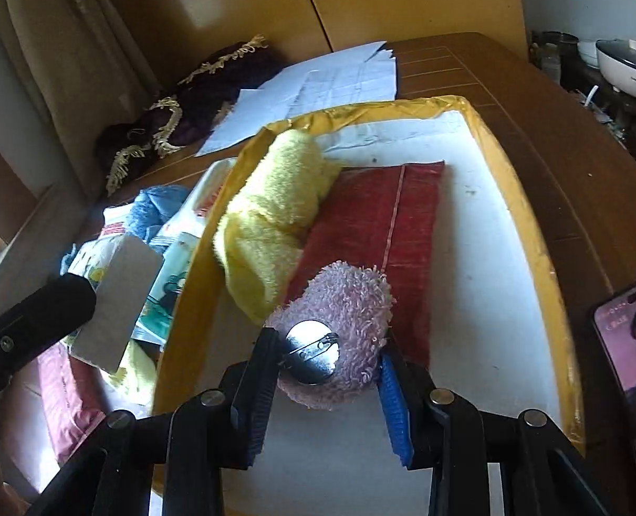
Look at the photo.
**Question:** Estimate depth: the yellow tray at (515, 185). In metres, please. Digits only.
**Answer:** 0.153

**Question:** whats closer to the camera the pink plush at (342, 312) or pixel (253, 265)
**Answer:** pink plush at (342, 312)

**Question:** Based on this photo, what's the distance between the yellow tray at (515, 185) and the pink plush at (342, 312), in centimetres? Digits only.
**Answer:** 12.6

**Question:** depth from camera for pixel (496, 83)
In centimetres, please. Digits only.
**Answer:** 30.8

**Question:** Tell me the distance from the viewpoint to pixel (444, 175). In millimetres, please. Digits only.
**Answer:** 225

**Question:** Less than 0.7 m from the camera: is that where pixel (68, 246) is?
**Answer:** Yes

